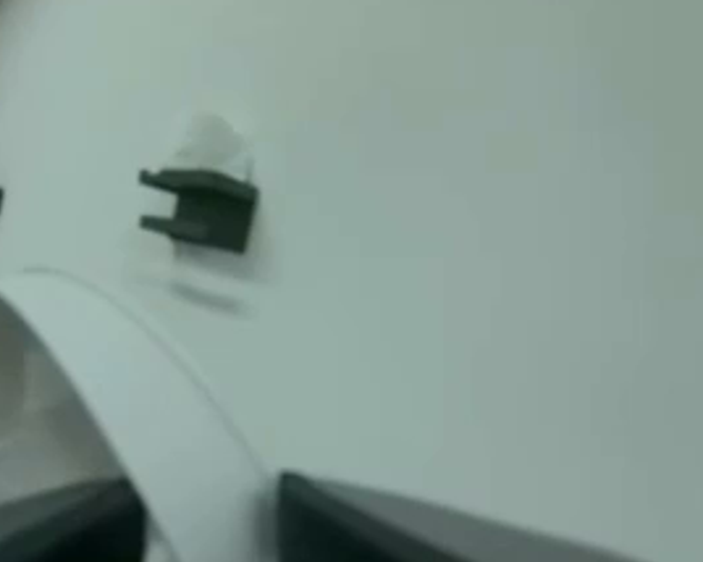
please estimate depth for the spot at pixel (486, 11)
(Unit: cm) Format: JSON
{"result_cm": 43.6}

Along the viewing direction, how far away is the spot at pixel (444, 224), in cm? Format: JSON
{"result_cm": 44.2}

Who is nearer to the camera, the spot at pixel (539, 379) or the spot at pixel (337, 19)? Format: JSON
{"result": "spot at pixel (539, 379)"}

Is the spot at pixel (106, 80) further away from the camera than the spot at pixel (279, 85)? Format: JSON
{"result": true}

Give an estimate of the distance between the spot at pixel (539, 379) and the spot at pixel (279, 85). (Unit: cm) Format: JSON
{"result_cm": 49.2}

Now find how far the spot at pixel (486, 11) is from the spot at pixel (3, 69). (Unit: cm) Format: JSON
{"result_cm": 189.3}

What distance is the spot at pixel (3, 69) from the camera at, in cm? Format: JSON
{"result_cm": 114.8}

